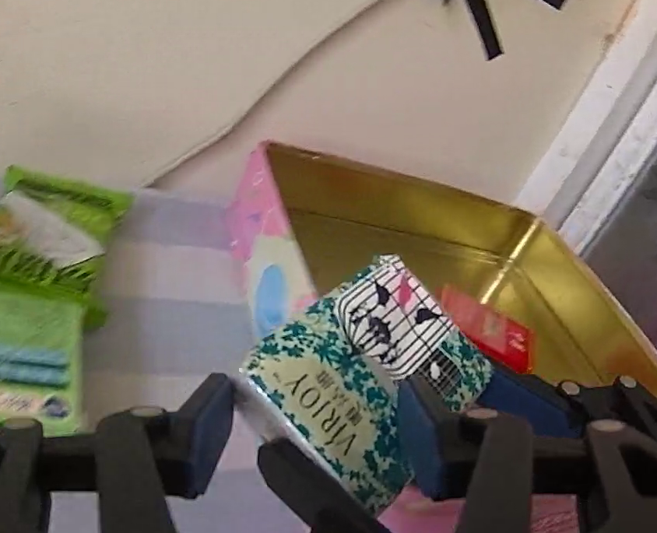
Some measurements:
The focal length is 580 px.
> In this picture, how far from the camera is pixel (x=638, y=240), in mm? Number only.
581
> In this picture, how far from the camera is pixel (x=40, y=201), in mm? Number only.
328
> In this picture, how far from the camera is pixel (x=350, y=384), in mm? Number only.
143
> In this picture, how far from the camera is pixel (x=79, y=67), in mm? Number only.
353
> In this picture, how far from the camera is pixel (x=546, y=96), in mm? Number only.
566
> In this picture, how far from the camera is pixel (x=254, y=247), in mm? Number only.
376
